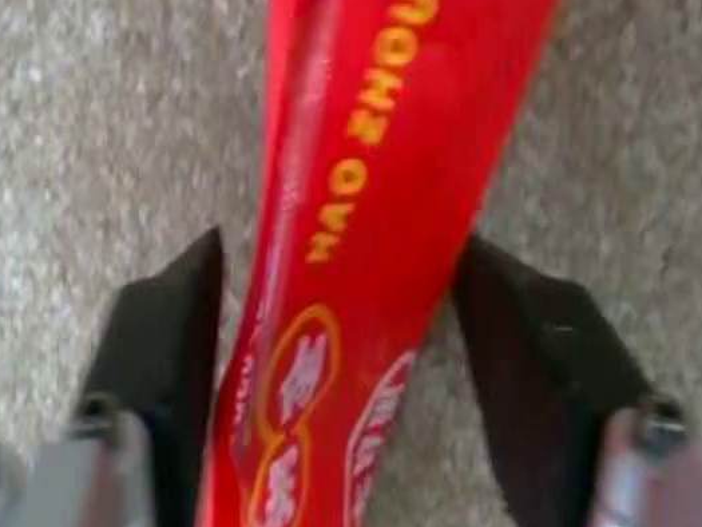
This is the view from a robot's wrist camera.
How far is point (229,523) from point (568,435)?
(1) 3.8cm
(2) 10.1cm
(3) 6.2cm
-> (3)
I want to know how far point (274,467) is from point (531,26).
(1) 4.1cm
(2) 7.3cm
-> (2)
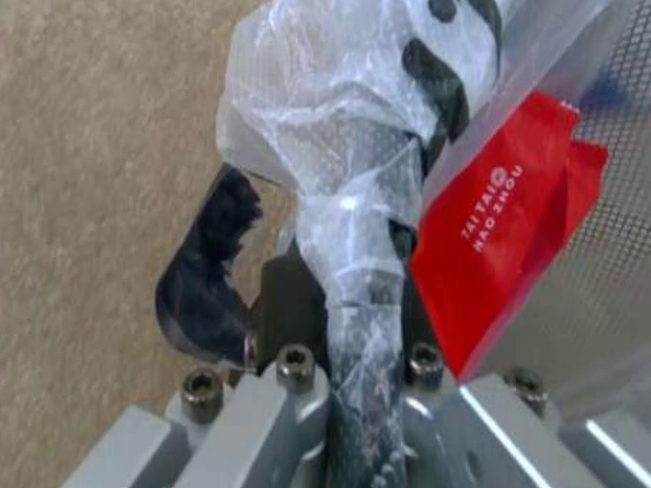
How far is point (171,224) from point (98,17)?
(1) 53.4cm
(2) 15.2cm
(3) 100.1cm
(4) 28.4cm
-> (2)
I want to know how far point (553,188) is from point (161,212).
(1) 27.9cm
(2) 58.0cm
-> (1)
